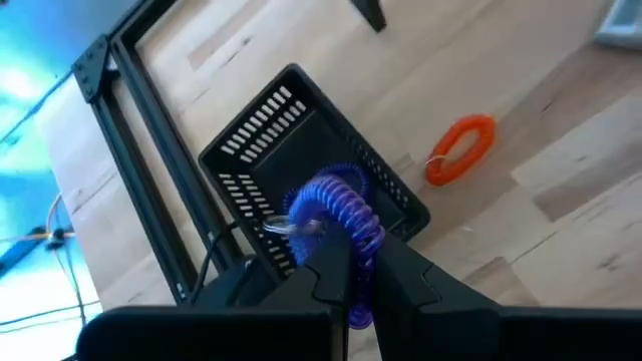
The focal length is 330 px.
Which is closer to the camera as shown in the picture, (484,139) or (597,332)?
(597,332)

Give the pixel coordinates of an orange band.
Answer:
(461, 148)

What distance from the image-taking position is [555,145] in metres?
0.228

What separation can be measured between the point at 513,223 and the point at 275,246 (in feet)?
0.580

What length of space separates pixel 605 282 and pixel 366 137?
7.56 inches

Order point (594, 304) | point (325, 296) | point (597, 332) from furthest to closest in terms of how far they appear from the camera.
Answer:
point (594, 304)
point (325, 296)
point (597, 332)

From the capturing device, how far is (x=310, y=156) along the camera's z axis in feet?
0.954

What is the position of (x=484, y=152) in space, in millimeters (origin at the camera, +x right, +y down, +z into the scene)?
(119, -23, 240)

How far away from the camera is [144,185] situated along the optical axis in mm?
345

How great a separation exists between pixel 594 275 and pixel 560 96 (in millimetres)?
124

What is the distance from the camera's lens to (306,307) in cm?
5.7

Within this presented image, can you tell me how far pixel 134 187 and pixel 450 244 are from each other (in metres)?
0.316

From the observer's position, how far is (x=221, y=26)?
0.345 m

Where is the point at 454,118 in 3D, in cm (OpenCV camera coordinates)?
(10.3, -5.1, 25.4)

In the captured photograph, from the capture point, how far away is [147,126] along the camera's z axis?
0.345 metres

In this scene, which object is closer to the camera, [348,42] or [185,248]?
[348,42]

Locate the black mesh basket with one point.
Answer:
(263,130)

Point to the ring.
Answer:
(361,223)

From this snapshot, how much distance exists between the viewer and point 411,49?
0.271m

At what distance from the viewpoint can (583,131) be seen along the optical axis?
0.223m
